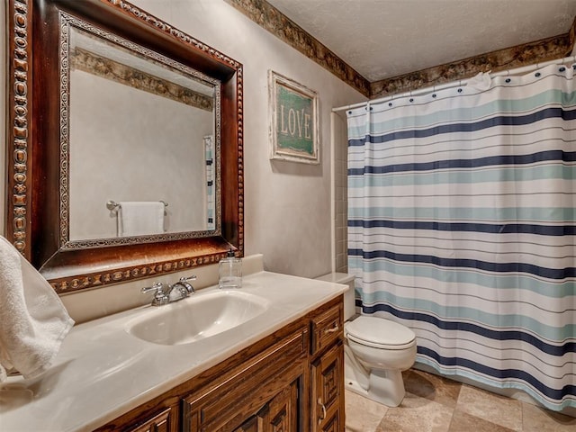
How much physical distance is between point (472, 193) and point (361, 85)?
153 cm

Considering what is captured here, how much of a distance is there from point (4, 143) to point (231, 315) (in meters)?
0.93

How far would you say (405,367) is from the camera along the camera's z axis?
1724 millimetres

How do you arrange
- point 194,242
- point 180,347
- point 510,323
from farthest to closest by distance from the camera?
1. point 510,323
2. point 194,242
3. point 180,347

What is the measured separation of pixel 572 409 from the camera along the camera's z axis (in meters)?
1.67

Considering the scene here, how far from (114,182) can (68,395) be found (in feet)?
2.42

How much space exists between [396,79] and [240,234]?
2.30 m

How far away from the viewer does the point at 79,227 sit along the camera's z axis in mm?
1015

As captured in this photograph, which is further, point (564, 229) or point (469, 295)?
point (469, 295)

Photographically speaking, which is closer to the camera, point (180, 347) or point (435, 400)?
point (180, 347)

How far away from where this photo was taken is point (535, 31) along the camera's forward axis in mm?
2119

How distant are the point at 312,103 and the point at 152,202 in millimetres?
1371

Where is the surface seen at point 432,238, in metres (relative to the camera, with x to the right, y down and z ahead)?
(0.97, 0.15, 2.00)

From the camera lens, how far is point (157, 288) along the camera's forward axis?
3.79 feet

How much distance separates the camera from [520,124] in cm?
170

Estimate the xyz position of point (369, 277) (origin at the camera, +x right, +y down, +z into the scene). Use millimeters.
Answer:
(606, 459, 2230)

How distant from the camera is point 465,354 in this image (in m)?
1.92

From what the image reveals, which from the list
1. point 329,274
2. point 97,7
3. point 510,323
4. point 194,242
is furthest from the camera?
point 329,274

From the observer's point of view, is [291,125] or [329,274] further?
[329,274]

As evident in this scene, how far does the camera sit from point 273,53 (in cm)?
180

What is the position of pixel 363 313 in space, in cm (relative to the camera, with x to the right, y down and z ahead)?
(57, 75, 229)

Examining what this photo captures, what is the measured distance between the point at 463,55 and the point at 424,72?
1.09ft

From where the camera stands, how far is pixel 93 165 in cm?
105
